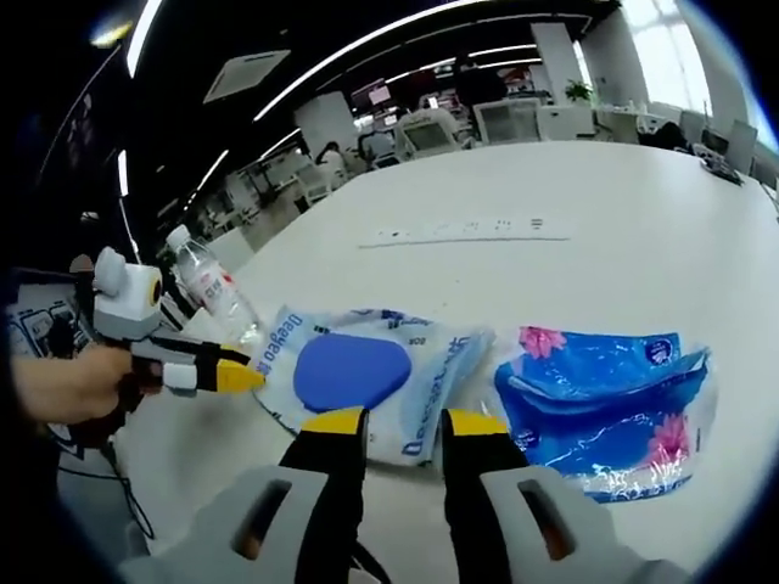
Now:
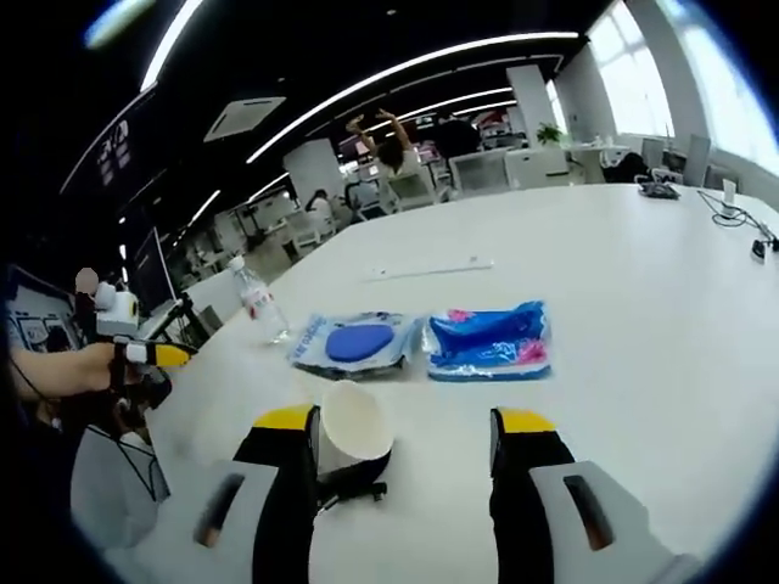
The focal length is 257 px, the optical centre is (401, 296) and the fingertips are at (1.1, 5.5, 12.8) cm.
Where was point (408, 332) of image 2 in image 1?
[442, 372]
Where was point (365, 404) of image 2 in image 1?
out of view
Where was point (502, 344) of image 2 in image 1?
[625, 428]
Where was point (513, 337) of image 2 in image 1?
[640, 412]
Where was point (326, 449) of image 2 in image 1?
out of view
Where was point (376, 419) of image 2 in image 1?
out of view
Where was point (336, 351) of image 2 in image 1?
[310, 388]
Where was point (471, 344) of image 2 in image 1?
[570, 427]
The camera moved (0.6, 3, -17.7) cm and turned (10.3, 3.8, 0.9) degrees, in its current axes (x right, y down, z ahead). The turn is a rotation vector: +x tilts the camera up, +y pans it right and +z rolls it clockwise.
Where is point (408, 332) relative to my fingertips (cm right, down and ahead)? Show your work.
Match in image 1: (442, 372)
Lens distortion: small
Corrected for the turn = (442, 372) rotated by (-10.3, -3.8, -0.9) degrees = (429, 424)
Disparity in y = 424 - 332 = 92 px
Pixels from centre = 424 - 296 = 128 px
Depth = (focal length × move down - pixels from centre × move ahead) / disparity = (257 × 3 - 128 × (-17.7)) / 92 = (771 - (-2265.6)) / 92 = 3036.6 / 92 = 33.0 cm
Right of the camera = (x - centre x) × depth / focal length = (408 - 401) × 33.0 / 257 = 0.9 cm
Down from the camera = (y - centre y) × depth / focal length = (332 - 296) × 33.0 / 257 = 4.6 cm
Offset = (right, down, depth) - fingertips = (0.9, 4.6, 33.0) - (1.1, 5.5, 12.8) = (-0.2, -0.9, 20.2) cm
Between the fingers? no
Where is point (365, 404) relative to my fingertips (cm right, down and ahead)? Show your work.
Match in image 1: out of view, so can't triangulate
Depth by eye ≈ 19.3 cm
Right of the camera ≈ -2.8 cm
Down from the camera ≈ 8.7 cm
Offset = (right, down, depth) - fingertips = (-2.8, 8.7, 19.3) - (1.1, 5.5, 12.8) = (-3.9, 3.2, 6.5) cm
Between the fingers? no
